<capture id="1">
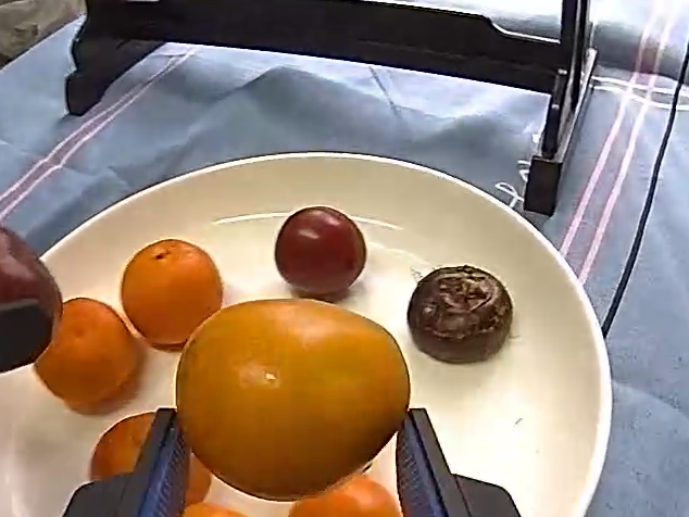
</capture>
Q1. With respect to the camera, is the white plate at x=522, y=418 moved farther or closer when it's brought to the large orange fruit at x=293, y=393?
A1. Closer.

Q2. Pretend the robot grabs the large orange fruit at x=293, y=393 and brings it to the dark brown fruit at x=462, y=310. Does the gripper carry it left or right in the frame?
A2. Right.

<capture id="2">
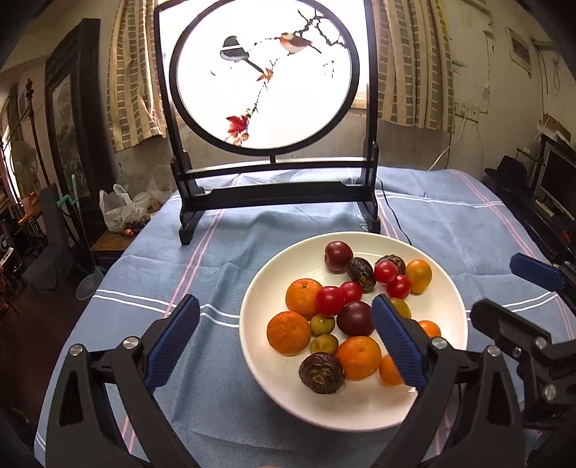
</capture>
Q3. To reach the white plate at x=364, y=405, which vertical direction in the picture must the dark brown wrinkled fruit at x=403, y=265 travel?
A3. Down.

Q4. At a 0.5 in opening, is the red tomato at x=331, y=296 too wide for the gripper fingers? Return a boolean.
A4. True

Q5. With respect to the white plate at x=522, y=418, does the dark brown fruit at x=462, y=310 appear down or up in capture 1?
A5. Up.

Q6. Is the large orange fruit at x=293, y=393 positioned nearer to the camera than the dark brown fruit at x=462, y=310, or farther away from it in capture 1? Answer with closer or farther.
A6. Closer.

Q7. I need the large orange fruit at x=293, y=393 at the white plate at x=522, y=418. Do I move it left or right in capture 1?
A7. Right.

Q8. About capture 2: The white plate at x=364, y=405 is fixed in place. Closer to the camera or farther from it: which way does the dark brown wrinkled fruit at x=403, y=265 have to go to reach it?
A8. Closer.

